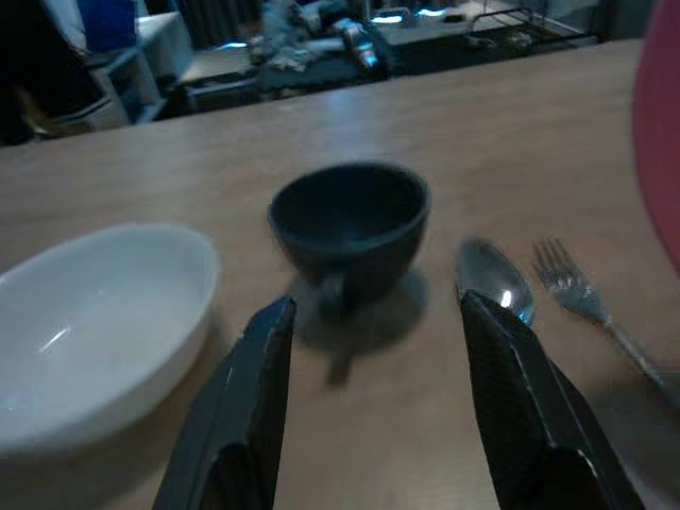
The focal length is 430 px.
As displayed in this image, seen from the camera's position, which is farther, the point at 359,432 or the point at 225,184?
the point at 225,184

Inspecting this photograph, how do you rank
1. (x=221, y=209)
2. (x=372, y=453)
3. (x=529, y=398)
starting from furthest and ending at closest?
1. (x=221, y=209)
2. (x=372, y=453)
3. (x=529, y=398)

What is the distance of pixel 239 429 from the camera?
0.216 ft

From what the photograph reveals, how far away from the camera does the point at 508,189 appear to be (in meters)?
0.343

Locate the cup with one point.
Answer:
[349,219]

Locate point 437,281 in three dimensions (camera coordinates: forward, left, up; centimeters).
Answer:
(26.6, -5.6, -1.5)

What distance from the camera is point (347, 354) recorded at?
0.232 metres

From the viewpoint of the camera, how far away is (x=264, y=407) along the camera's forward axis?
0.234 ft

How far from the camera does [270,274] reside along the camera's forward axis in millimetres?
294

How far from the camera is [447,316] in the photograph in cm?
24.4

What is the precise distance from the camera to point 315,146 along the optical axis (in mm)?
466

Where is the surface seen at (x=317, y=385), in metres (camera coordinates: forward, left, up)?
(0.222, 0.014, -0.065)

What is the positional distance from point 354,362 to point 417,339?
0.036 m

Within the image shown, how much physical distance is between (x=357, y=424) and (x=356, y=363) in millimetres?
33

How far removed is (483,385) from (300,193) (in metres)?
0.198

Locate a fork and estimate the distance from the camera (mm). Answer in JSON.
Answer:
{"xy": [575, 292], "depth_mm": 242}

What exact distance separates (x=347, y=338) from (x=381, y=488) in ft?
0.262

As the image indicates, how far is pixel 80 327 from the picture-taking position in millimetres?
251

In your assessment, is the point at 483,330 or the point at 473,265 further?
the point at 473,265

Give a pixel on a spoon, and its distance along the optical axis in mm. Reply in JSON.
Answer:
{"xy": [493, 279], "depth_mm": 256}
